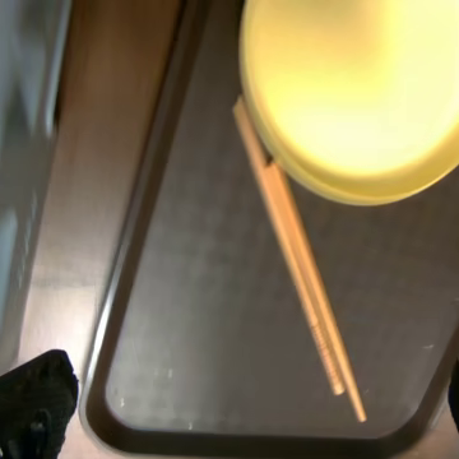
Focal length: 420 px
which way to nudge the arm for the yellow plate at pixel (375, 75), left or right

Right.

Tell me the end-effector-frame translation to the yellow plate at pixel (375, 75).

75 mm right / 45 mm up / 210 mm forward.

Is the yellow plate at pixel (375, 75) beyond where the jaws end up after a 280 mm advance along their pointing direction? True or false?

False.

